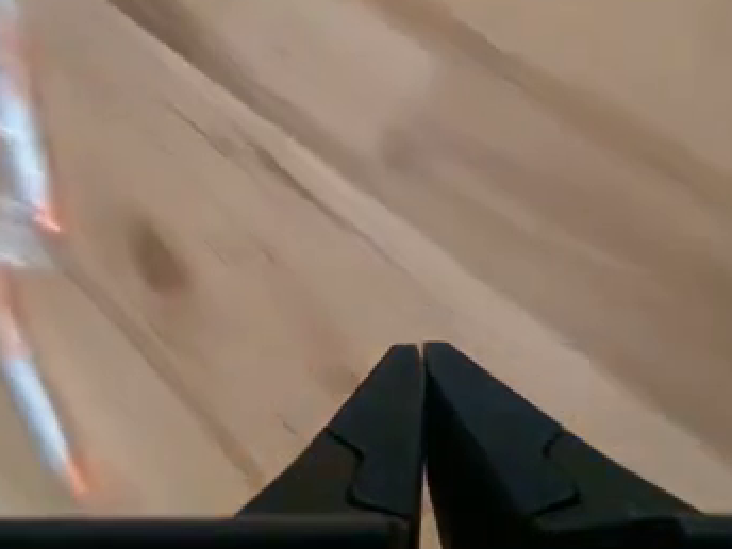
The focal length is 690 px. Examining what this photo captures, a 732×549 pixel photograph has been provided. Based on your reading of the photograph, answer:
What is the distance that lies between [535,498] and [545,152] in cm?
12.8

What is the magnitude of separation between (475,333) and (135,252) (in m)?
0.136

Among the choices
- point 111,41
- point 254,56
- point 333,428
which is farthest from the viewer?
point 111,41

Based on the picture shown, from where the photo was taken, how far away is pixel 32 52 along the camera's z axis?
0.301 m

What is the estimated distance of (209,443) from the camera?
226 mm

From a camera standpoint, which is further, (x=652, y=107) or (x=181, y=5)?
(x=181, y=5)

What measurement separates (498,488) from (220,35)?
213 mm

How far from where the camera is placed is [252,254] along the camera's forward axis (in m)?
0.223

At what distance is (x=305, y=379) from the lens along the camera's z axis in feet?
0.682

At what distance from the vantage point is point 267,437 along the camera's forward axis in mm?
214

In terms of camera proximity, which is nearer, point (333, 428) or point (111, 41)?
point (333, 428)

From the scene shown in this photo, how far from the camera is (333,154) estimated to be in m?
0.210

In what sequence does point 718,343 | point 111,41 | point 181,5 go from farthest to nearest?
point 111,41
point 181,5
point 718,343

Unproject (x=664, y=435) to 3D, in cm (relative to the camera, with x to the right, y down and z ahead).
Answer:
(6.7, 3.6, 15.5)

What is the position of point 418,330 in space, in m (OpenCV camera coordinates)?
(0.014, 0.015, 0.189)

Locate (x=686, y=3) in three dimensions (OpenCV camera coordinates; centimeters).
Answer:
(7.5, -6.4, 15.9)

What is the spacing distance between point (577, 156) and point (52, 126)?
22.1 cm

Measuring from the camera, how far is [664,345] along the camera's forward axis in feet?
0.513

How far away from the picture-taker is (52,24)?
29.5 cm

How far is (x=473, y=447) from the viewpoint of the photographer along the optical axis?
7.4cm

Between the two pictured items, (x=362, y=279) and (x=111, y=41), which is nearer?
(x=362, y=279)

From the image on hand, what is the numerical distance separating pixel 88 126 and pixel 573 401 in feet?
0.702

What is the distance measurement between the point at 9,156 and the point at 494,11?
0.737 ft
